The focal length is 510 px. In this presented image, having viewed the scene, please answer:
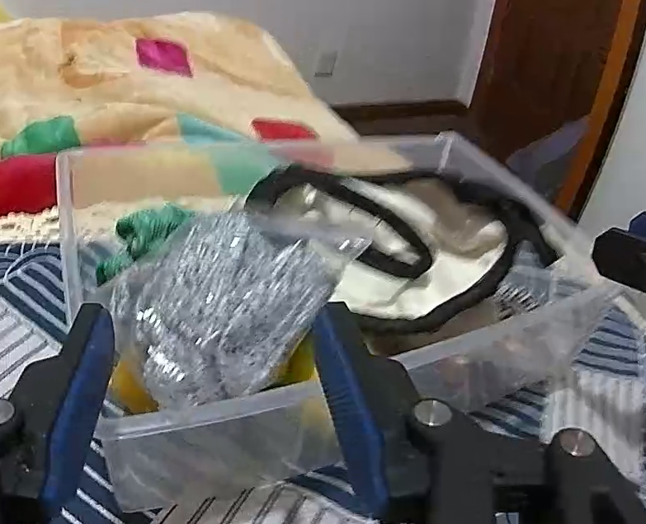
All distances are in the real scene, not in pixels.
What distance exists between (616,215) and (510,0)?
1.23 m

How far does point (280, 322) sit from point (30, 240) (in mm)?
196

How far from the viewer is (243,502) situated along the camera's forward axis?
184 mm

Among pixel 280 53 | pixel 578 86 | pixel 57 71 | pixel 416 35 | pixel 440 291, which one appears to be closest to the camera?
pixel 440 291

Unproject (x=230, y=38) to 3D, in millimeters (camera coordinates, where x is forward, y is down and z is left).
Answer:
(789, -378, 148)

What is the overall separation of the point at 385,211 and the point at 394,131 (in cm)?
196.7

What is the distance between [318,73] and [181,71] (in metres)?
1.28

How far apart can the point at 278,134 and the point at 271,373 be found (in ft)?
1.63

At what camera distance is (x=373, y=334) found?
198 millimetres

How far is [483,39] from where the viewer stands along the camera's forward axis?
7.065 feet

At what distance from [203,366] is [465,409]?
0.14 meters

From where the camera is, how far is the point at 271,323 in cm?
16.2

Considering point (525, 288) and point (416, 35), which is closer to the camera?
point (525, 288)

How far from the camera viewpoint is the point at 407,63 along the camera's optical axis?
2.09 metres

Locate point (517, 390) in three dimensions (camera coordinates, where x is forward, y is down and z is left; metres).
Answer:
(0.263, 0.073, -0.110)

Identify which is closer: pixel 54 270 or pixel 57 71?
pixel 54 270

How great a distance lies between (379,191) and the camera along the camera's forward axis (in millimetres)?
230

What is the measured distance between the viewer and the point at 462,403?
0.23 meters

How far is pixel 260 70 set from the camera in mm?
774

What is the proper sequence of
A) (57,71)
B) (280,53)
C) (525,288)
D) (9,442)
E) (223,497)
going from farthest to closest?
(280,53) > (57,71) > (525,288) > (223,497) > (9,442)

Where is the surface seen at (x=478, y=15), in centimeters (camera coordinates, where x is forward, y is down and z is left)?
(212.2, -111.5, -78.3)

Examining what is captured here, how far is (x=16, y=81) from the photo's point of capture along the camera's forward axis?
54.6cm

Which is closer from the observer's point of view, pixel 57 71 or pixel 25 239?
pixel 25 239
